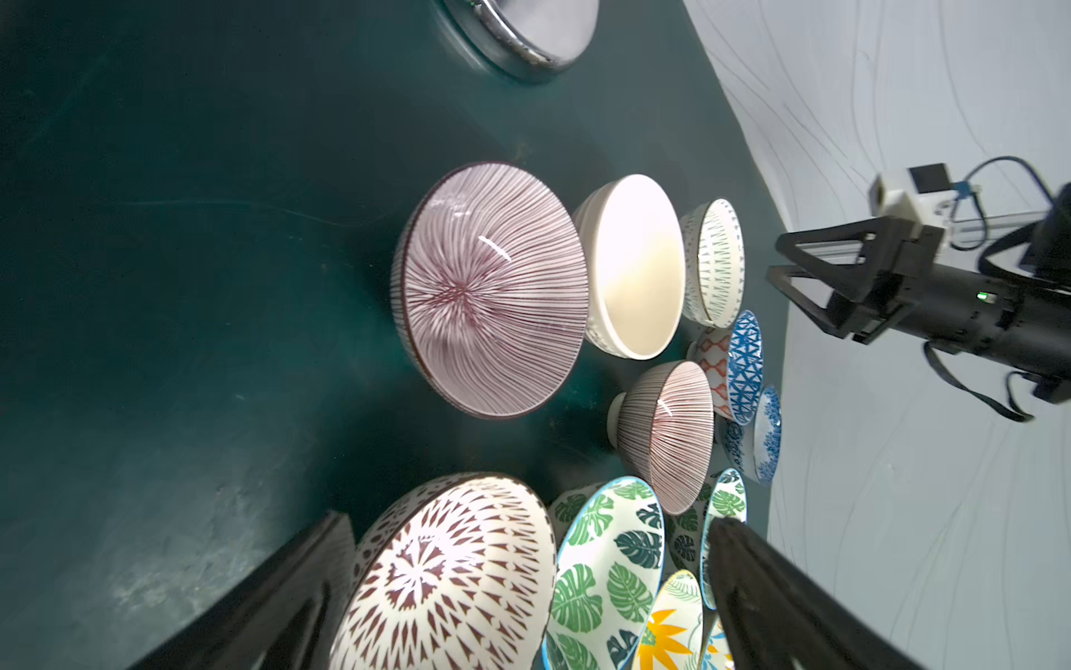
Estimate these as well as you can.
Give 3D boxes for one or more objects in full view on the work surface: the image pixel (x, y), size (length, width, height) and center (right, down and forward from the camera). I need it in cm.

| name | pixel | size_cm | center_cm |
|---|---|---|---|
| brown starburst patterned bowl | [490, 293] | [10.7, 10.6, 5.2] | [-2.7, -2.2, 19.7] |

